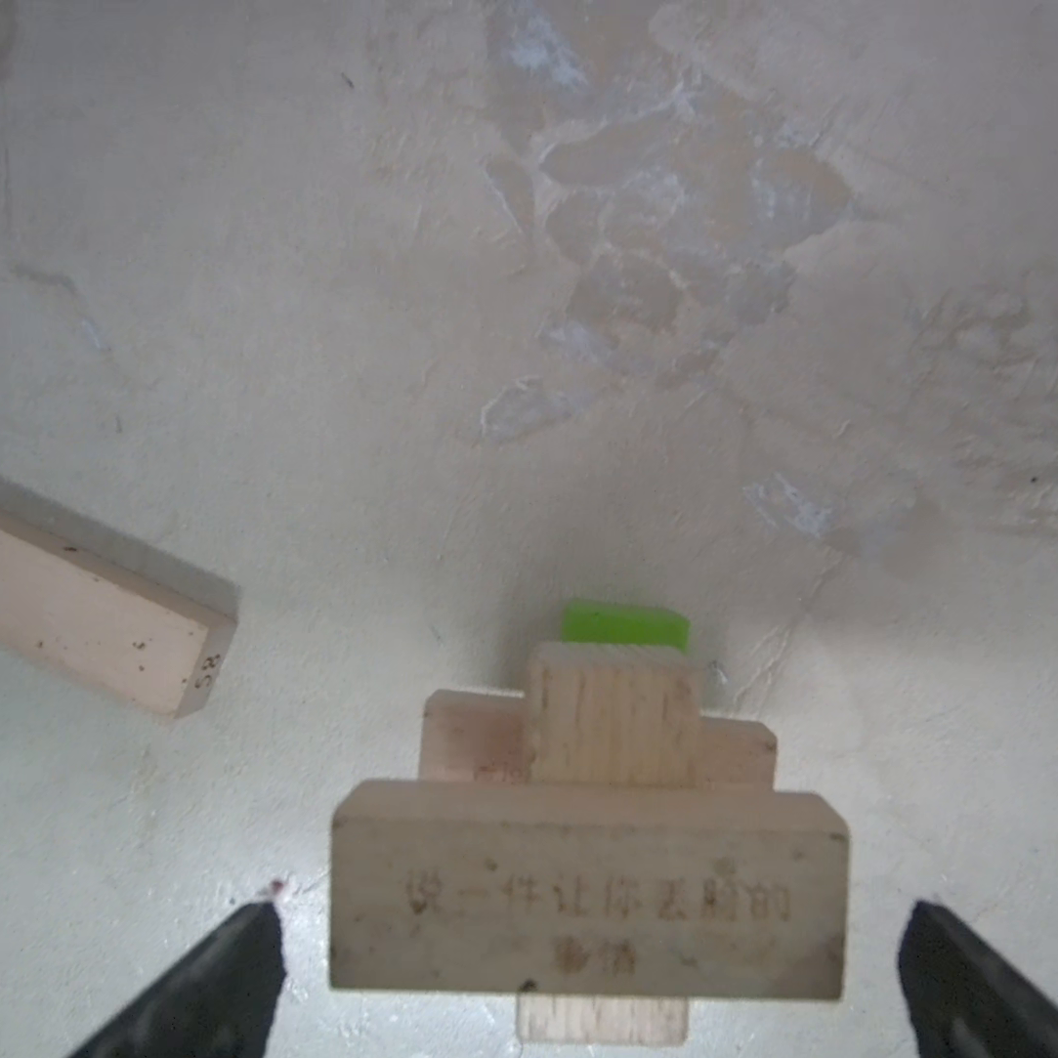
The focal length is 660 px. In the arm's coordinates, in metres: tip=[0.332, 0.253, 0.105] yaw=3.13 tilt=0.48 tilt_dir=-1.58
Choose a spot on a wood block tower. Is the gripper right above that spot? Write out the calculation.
Wood block tower: at (606, 731)
Going straight down, the gripper lands at: (587, 952)
Offset right in the picture ≈ 0.004 m
Offset up in the picture ≈ 0.027 m
Picture right, in the arm's axes = (cos(yaw), sin(yaw)) = (cos(3.13), sin(3.13)) = (-1.000, 0.012)
Picture up, in the arm's axes = (-sin(yaw), cos(yaw)) = (-0.012, -1.000)
Move = offset right × picture right + offset up × picture up = 0.004 × (-1.000, 0.012) + 0.027 × (-0.012, -1.000) = (-0.004, -0.027) m
Goal = tip + move = (0.332, 0.253) + (-0.004, -0.027) = (0.328, 0.226) m
Length of the move = √((-0.004)² + (-0.027)²) = 0.027 m
Lined up (within 0.02 m)? 0.027 ≥ 0.02, so no
